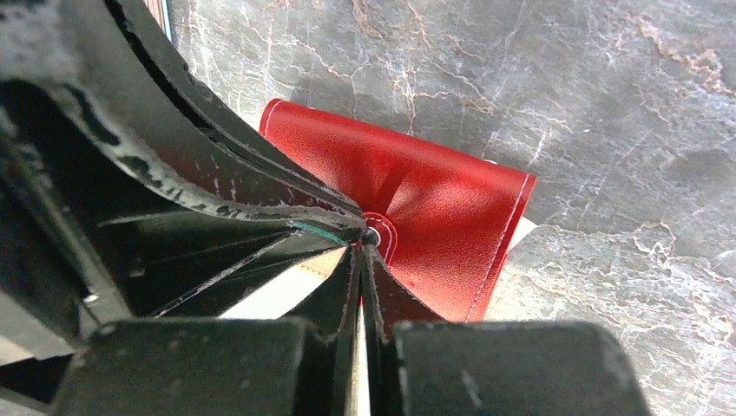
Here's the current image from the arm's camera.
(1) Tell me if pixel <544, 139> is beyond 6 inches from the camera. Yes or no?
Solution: no
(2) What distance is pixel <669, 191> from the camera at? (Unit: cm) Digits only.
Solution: 11.1
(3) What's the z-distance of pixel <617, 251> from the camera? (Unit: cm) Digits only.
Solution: 12.4
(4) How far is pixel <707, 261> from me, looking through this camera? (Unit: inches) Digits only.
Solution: 4.5
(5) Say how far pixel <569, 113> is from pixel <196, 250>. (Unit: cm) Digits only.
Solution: 11.7
